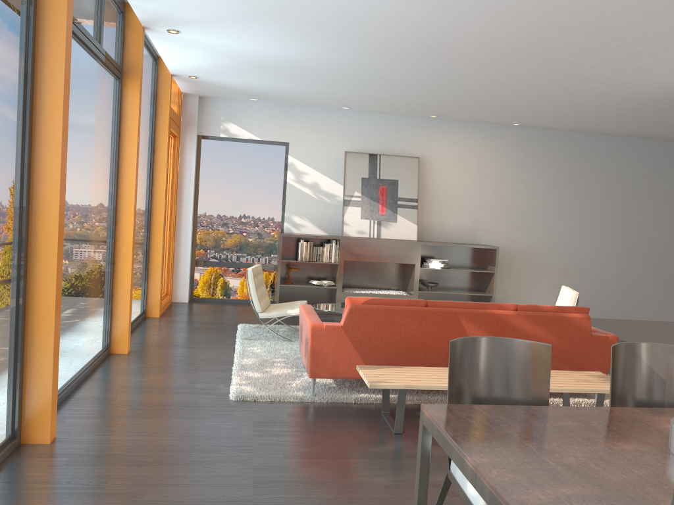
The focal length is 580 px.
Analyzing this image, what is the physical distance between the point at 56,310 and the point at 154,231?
13.6ft

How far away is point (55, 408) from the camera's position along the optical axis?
3.57m

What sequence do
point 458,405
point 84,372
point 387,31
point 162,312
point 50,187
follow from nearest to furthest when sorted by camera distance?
point 458,405
point 50,187
point 84,372
point 387,31
point 162,312

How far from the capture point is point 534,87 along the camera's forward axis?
693 centimetres

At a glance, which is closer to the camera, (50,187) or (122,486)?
(122,486)

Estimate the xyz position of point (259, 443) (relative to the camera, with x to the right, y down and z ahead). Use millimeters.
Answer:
(-496, 1248, 3711)

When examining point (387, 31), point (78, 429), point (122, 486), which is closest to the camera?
point (122, 486)

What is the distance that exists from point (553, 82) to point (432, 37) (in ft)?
6.84

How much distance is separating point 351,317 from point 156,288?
3939 millimetres

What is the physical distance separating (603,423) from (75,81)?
3.99 m

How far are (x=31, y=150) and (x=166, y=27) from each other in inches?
104

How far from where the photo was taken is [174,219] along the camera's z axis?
8.68 metres

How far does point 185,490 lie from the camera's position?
3033 mm

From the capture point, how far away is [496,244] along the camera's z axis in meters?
9.74

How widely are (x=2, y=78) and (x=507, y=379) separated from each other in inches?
115

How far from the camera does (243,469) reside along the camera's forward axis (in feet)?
10.9

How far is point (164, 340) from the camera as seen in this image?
633cm

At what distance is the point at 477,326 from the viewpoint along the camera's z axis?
466 centimetres

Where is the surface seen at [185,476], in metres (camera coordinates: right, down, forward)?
(-0.83, 1.25, 3.20)

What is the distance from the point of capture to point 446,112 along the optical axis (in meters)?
8.81

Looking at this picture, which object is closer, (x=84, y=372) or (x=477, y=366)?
(x=477, y=366)

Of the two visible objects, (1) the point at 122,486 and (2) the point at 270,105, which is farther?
(2) the point at 270,105

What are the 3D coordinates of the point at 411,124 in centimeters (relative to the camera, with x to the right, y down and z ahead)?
(119, -198, 941)
